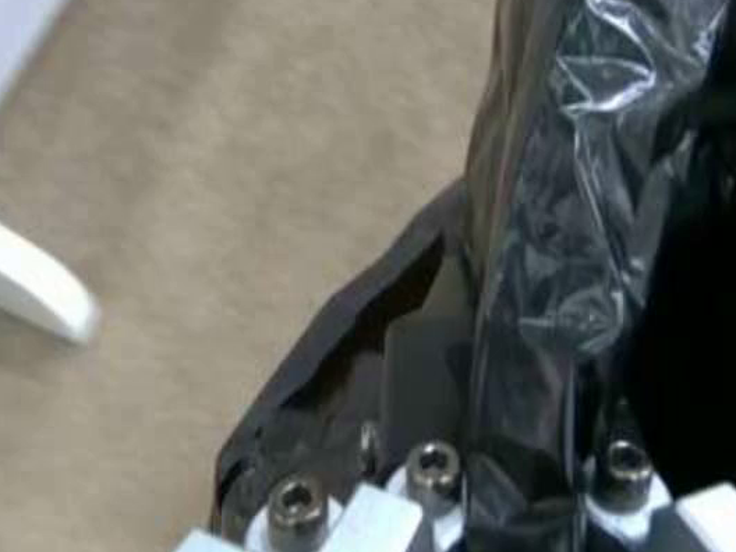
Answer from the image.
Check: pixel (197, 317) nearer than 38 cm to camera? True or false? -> false
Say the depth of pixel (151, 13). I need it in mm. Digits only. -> 651
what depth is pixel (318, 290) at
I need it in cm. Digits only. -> 55.0
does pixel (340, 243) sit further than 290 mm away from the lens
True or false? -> true
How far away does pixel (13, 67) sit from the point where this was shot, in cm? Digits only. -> 54.7
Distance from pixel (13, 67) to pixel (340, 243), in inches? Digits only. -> 10.7
